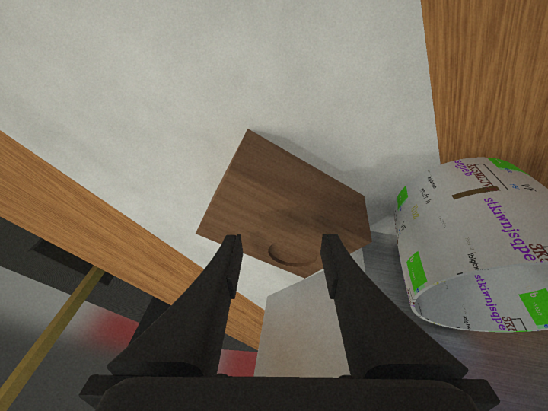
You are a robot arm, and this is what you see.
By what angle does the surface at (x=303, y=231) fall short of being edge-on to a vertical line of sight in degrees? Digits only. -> 90
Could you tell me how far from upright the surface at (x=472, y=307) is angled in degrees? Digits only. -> 1
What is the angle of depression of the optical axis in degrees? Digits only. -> 42
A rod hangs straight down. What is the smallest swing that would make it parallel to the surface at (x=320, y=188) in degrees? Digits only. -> 0
